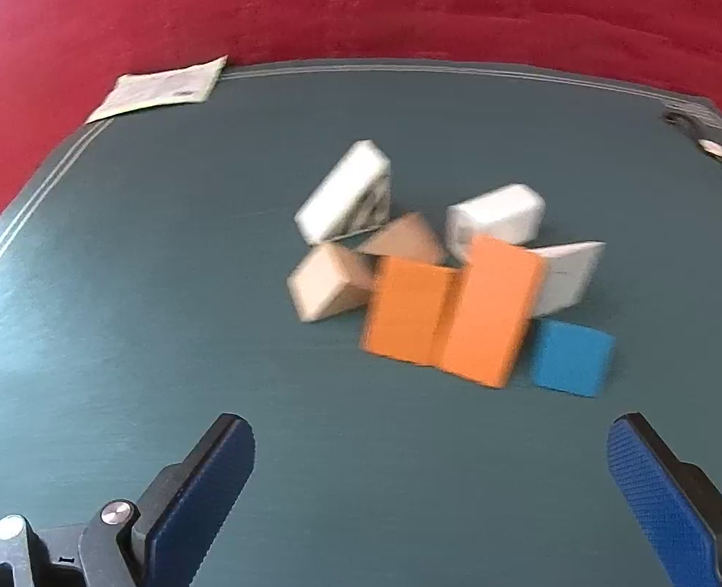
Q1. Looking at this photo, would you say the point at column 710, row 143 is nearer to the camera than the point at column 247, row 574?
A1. no

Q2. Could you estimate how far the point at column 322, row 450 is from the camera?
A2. The depth is 160 millimeters.

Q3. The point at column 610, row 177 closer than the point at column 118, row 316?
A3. no

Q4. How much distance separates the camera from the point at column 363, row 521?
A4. Somewhere near 140 millimeters.

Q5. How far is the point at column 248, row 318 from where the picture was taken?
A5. It's roughly 205 millimeters from the lens.

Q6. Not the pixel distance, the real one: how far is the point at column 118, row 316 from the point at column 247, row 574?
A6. About 145 millimeters, straight-line.

